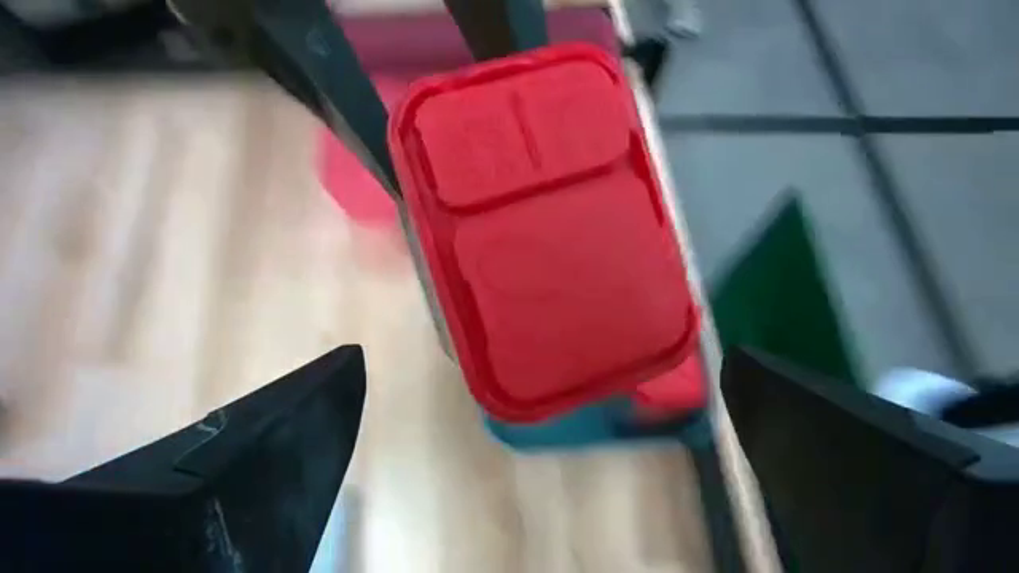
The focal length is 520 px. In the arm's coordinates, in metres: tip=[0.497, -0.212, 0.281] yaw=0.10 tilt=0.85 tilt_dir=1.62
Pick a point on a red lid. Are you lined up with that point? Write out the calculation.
Red lid: at (542, 223)
Going straight down, the gripper lands at: (557, 372)
Error right in the image ≈ -0.006 m
Error up in the image ≈ 0.017 m
Image right, in the arm's axes = (cos(yaw), sin(yaw)) = (cos(0.10), sin(0.10)) = (0.995, 0.100)
Image up, in the arm's axes = (-sin(yaw), cos(yaw)) = (-0.100, 0.995)
Move = error right * image right + error up * image up = -0.006 * (0.995, 0.100) + 0.017 * (-0.100, 0.995) = (-0.008, 0.016) m
New position = tip + move = (0.497, -0.212) + (-0.008, 0.016) = (0.489, -0.196) m
Distance to move = sqrt((-0.008)^2 + 0.016^2) = 0.018 m
Lined up (within 0.02 m)? 0.018 < 0.02, so yes
